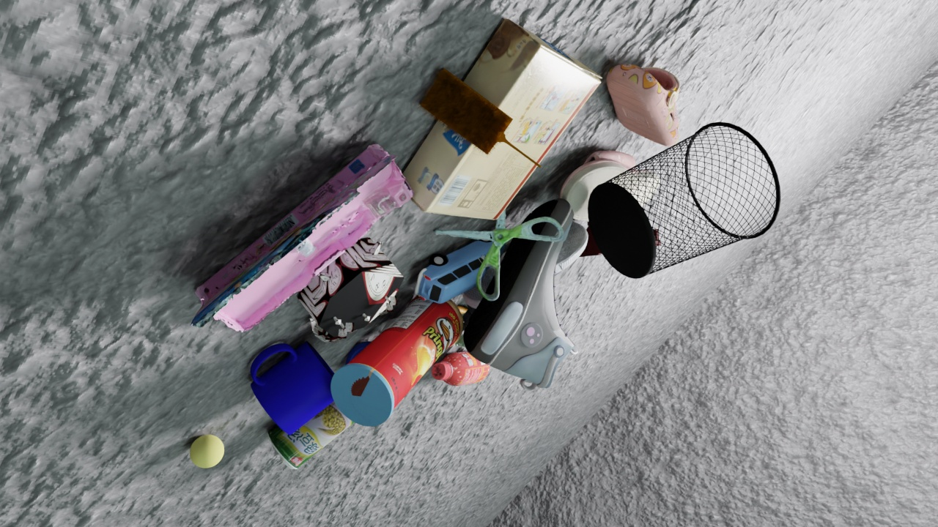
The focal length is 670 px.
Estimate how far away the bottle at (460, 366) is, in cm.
121.0
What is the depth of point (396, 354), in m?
0.821
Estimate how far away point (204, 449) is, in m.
0.813
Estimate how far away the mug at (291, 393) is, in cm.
81.8
